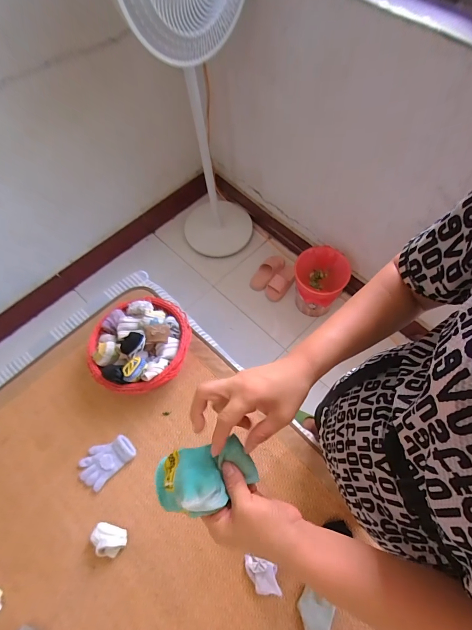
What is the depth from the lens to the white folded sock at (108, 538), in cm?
74.4
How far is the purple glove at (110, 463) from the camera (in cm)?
81.8
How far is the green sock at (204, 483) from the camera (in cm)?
34.8
